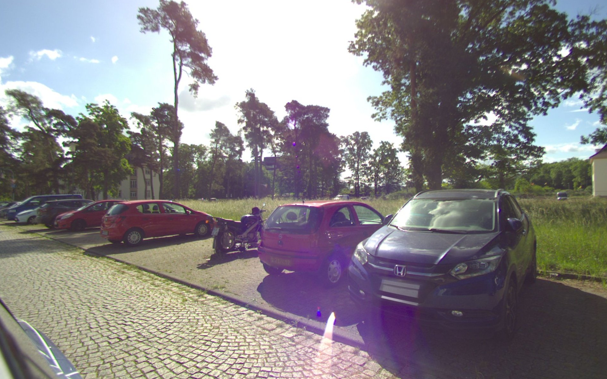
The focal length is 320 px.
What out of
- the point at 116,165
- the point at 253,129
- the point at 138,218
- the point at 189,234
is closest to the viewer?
the point at 138,218

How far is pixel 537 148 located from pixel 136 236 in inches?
1085

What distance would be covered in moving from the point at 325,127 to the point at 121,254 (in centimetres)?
5410

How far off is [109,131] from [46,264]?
2284 inches

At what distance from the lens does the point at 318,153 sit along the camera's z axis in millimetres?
66853

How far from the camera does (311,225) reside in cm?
521

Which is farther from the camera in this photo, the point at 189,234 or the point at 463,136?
the point at 463,136

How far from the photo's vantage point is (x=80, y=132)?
44952 millimetres

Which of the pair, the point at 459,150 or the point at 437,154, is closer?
the point at 437,154

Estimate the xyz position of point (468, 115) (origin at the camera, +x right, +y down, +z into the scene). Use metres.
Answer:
(13.05, -5.74, 25.43)

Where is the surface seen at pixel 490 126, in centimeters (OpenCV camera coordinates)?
(1509, -496, 2598)

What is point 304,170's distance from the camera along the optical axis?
60705 millimetres

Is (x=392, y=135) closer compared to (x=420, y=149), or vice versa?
(x=420, y=149)

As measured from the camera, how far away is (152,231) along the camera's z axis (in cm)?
1065

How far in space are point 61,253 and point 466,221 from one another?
1154cm

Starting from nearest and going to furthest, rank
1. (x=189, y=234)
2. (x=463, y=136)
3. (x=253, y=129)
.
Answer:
(x=189, y=234) → (x=463, y=136) → (x=253, y=129)

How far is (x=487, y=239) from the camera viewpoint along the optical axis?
344 centimetres

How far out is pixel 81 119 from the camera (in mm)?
56764

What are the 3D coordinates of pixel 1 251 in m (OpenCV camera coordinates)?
(-9.62, 1.91, 10.00)

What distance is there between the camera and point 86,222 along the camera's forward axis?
15711 mm

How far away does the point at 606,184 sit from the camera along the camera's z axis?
231ft

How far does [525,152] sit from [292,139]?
4516cm

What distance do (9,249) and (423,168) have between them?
21.9 m
